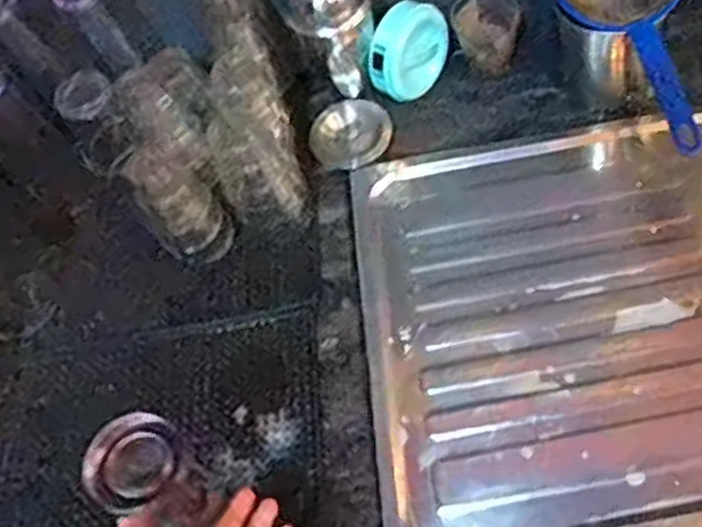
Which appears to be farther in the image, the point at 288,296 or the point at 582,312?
the point at 288,296

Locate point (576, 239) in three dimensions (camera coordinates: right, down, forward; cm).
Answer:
(22.5, -2.3, 74.9)

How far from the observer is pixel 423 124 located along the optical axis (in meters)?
0.850

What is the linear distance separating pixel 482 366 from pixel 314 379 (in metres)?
0.151

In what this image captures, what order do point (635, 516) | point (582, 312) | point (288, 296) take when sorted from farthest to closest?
point (288, 296)
point (582, 312)
point (635, 516)

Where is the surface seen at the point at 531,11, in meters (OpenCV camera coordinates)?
(0.198, -0.274, 0.808)

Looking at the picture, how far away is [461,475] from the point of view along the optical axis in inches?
26.26

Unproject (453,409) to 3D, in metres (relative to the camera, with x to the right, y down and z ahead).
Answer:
(0.094, 0.125, 0.694)

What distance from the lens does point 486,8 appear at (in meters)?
0.820

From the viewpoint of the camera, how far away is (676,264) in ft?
2.303

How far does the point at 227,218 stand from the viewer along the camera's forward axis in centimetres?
80.8

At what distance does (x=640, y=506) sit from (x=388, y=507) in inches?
8.03

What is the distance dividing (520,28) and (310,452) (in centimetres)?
48.2

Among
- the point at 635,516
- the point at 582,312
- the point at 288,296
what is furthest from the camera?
the point at 288,296

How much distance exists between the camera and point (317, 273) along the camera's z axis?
78.3 cm

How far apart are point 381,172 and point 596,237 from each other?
23.5cm

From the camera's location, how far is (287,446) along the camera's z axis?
712 mm

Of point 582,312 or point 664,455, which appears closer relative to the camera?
point 664,455

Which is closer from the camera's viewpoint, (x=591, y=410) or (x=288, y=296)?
(x=591, y=410)

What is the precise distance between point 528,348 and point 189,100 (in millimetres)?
409

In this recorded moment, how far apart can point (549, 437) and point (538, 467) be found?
0.087 ft

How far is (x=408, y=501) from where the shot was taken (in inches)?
26.28

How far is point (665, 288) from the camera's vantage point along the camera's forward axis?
2.283ft
